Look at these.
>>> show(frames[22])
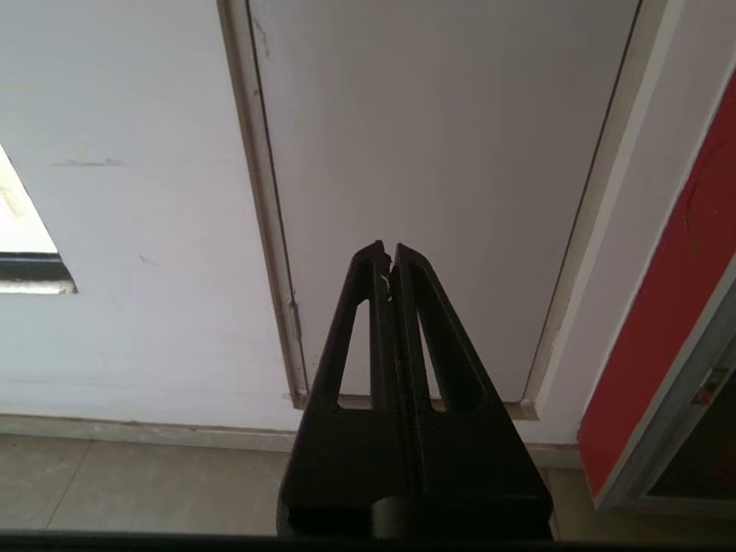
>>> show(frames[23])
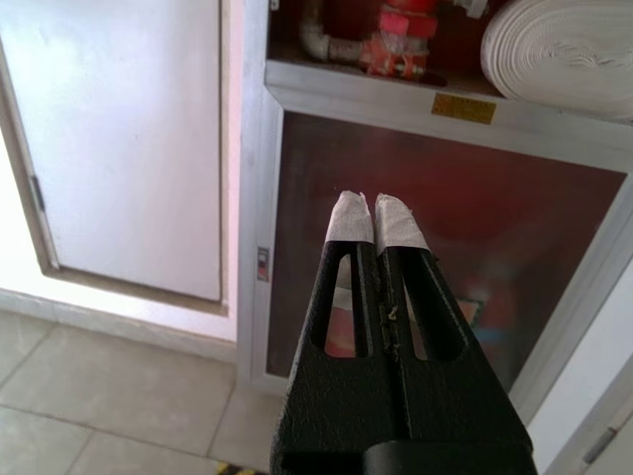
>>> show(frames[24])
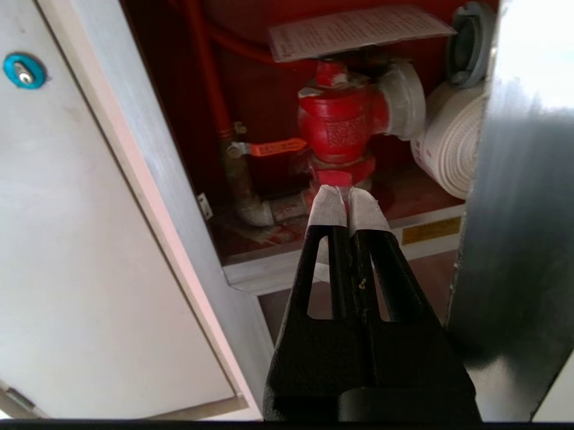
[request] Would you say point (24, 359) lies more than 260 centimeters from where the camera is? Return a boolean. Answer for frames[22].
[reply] false
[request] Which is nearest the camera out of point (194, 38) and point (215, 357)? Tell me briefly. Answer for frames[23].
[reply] Between point (194, 38) and point (215, 357), the one that comes first in depth is point (194, 38).
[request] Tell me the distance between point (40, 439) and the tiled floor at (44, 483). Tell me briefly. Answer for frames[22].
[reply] The real-world distance between point (40, 439) and the tiled floor at (44, 483) is approximately 14 centimeters.
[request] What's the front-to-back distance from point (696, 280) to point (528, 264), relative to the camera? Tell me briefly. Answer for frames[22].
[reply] Compared with point (696, 280), point (528, 264) is farther from the lens by 20 centimeters.
